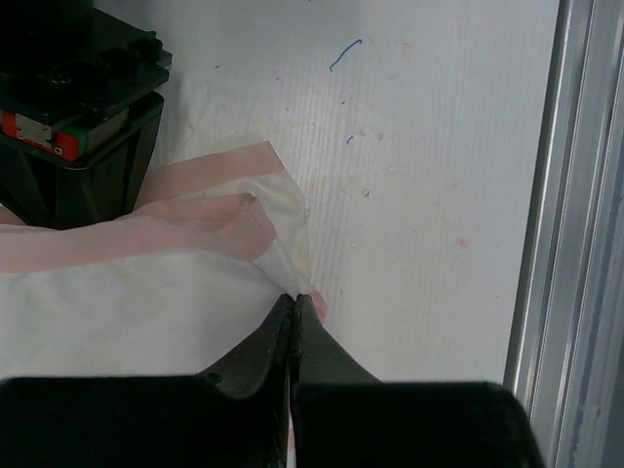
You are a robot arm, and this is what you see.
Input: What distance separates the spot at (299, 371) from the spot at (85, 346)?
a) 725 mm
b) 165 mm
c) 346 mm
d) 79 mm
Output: b)
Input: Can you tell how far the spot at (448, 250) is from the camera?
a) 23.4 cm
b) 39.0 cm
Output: a)
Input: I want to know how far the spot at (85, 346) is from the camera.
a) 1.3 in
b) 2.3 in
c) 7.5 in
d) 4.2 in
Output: c)
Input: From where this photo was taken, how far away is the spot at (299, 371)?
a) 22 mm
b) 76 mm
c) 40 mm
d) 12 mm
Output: b)
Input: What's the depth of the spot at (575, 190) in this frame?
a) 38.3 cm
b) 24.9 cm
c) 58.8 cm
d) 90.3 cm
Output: b)
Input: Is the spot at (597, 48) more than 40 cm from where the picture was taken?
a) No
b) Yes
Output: a)
